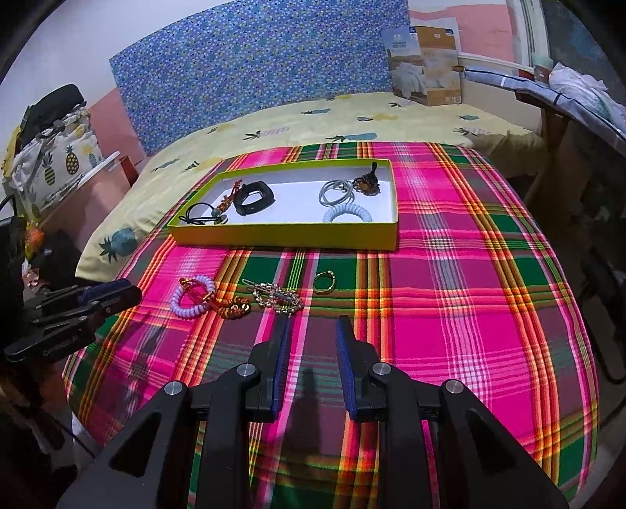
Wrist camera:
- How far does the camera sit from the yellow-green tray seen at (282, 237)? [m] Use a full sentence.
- From the lens, the yellow-green tray seen at (282, 237) is about 0.24m away.
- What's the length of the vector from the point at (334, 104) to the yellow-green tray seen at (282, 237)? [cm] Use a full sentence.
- Taking depth into account, the point at (334, 104) and the yellow-green tray seen at (282, 237) are 129cm apart.
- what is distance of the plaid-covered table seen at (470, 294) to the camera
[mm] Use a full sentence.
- Measured from the camera, the plaid-covered table seen at (470, 294) is 174mm away.
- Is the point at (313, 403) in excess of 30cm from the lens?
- no
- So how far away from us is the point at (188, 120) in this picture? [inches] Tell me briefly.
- The point at (188, 120) lies at roughly 46in from the camera.
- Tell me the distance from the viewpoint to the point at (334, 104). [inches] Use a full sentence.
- Looking through the camera, the point at (334, 104) is about 46in away.
